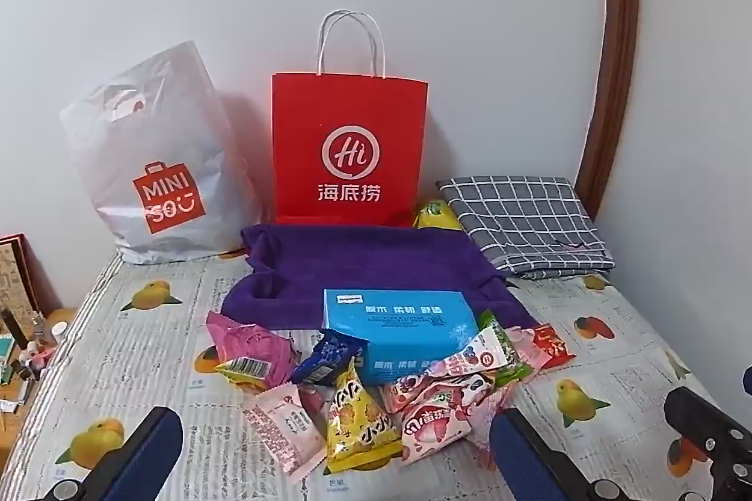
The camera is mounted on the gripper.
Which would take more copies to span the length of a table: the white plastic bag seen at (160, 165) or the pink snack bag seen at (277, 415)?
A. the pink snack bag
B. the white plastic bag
A
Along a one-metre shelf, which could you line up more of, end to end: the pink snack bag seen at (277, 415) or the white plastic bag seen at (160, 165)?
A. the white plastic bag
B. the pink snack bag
B
